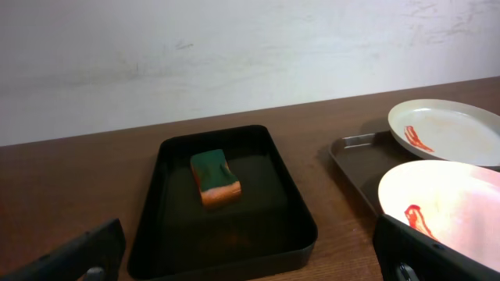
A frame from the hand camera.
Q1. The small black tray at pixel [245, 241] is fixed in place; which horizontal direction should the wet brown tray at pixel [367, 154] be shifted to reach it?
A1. left

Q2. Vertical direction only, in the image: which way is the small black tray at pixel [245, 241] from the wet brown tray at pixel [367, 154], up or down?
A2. down

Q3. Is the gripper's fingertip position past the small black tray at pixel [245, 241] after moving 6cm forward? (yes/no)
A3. no

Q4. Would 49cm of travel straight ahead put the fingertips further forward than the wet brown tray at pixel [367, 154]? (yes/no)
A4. yes

